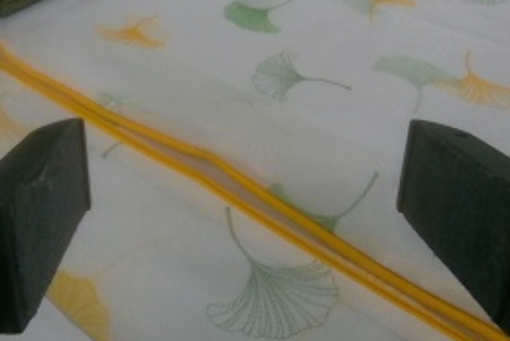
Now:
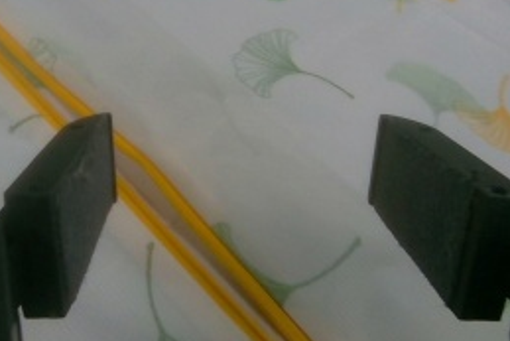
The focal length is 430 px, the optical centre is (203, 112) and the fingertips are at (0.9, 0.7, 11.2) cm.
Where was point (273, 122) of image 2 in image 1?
[294, 115]
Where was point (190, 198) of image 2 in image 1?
[246, 173]
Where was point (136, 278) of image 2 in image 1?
[223, 233]
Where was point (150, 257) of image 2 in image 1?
[229, 217]
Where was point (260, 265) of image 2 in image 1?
[308, 207]
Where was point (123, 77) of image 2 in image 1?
[173, 106]
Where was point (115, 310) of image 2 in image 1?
[214, 255]
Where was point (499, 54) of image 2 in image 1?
[459, 36]
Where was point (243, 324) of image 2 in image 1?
[306, 248]
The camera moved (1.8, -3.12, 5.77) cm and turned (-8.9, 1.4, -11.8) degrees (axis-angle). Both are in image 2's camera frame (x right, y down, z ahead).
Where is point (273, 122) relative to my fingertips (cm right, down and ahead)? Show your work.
Match in image 1: (294, 115)
Lens distortion: small
Without the rotation = (294, 115) rotated by (8.9, -1.4, 11.8) degrees = (288, 66)
Parallax in y = 66 - 122 = -56 px
Pixels from centre = 66 - 112 = -46 px
Depth = (focal length * move down - pixels from centre * move ahead) / parallax = (430 * (-3.12) - (-46) * 5.77) / (-56) = (-1341.6 - (-265.42)) / (-56) = -1076.18 / (-56) = 19.2 cm
Right of the camera = (x - centre x) * depth / focal length = (273 - 203) * 19.2 / 430 = 3.1 cm
Down from the camera = (y - centre y) * depth / focal length = (122 - 112) * 19.2 / 430 = 0.4 cm
Offset = (right, down, depth) - fingertips = (3.1, 0.4, 19.2) - (0.9, 0.7, 11.2) = (2.2, -0.3, 8.0) cm
Between the fingers? no
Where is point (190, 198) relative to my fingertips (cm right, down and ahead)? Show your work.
Match in image 1: (246, 173)
Lens distortion: small
Without the rotation = (246, 173) rotated by (8.9, -1.4, 11.8) degrees = (229, 113)
Parallax in y = 113 - 198 = -85 px
Pixels from centre = 113 - 112 = 1 px
Depth = (focal length * move down - pixels from centre * move ahead) / parallax = (430 * (-3.12) - 1 * 5.77) / (-85) = (-1341.6 - 5.77) / (-85) = -1347.37 / (-85) = 15.9 cm
Right of the camera = (x - centre x) * depth / focal length = (190 - 203) * 15.9 / 430 = -0.5 cm
Down from the camera = (y - centre y) * depth / focal length = (198 - 112) * 15.9 / 430 = 3.2 cm
Offset = (right, down, depth) - fingertips = (-0.5, 3.2, 15.9) - (0.9, 0.7, 11.2) = (-1.4, 2.5, 4.7) cm
Between the fingers? no
